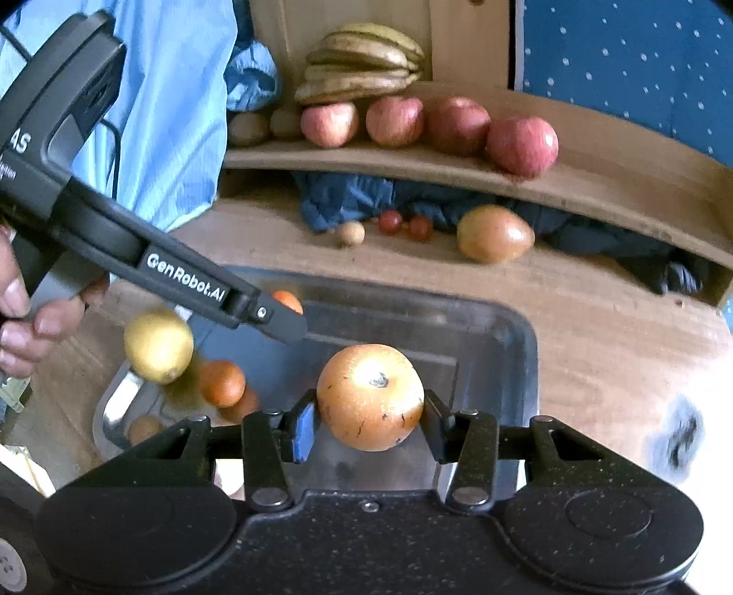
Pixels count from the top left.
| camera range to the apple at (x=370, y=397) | 12.3 centimeters |
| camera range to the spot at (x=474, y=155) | 31.6 centimeters |
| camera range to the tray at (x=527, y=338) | 22.1 centimeters |
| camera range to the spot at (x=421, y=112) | 31.2 centimeters |
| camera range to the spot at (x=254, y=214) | 40.0 centimeters |
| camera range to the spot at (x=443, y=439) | 10.2 centimeters |
